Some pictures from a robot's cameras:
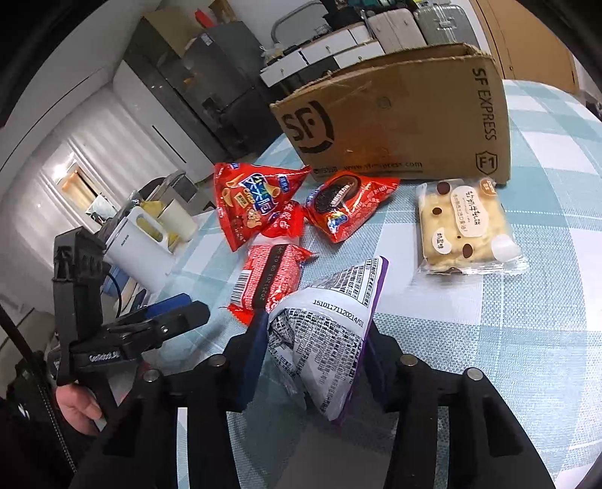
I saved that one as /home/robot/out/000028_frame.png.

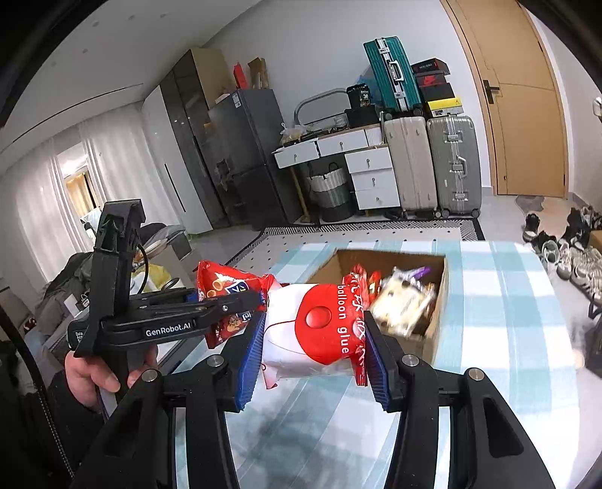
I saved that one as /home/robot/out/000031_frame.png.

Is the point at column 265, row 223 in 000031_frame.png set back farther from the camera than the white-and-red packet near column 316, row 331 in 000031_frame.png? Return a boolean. True
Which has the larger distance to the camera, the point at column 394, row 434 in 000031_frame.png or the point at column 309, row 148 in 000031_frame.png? The point at column 309, row 148 in 000031_frame.png.
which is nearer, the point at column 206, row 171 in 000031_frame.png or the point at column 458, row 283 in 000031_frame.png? The point at column 458, row 283 in 000031_frame.png.
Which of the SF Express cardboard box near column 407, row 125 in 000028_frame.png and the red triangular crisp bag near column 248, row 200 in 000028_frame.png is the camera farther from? The red triangular crisp bag.
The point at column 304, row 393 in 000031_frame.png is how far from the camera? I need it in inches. 12.6 inches.
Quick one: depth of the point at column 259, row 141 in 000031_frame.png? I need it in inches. 80.4 inches.
